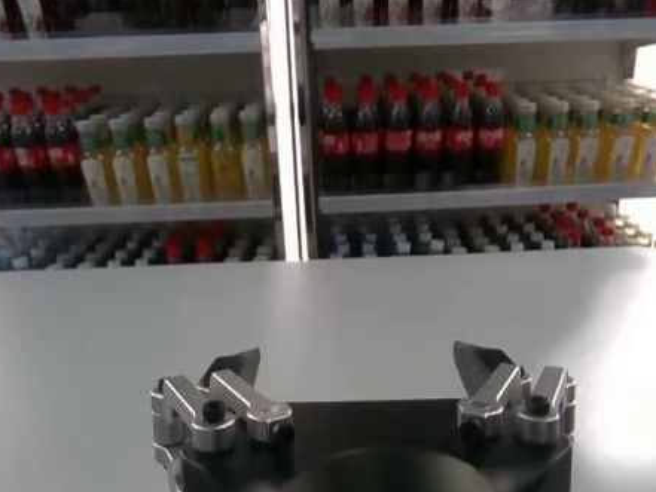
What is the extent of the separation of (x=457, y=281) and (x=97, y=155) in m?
0.917

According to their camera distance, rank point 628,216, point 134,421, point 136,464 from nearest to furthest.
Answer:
point 136,464
point 134,421
point 628,216

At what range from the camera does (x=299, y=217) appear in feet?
3.440

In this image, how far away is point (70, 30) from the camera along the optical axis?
1074 mm

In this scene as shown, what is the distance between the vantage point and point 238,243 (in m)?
1.311

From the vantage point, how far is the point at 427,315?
1.589 ft

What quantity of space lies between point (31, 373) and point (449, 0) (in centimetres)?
103.6

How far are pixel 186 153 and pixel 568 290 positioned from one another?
874 mm

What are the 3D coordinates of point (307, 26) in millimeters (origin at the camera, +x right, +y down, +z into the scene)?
(-41, -438, 972)

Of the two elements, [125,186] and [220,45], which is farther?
[125,186]

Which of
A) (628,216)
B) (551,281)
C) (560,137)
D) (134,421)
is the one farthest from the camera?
(628,216)

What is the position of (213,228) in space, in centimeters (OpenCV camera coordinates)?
(-30.9, -4.8, 133.5)

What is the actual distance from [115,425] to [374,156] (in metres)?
0.872

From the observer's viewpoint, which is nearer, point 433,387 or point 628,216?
point 433,387

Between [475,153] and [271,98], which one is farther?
[475,153]

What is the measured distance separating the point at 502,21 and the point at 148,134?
0.823 metres

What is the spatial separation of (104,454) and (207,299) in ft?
0.718

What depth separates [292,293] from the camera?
541 millimetres

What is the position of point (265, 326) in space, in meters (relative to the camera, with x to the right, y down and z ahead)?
(-0.061, 0.079, 0.480)

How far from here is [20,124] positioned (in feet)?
3.613

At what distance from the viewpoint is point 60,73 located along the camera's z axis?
138.4 centimetres

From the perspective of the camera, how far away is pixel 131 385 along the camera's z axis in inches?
15.83

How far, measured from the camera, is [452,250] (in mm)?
1188
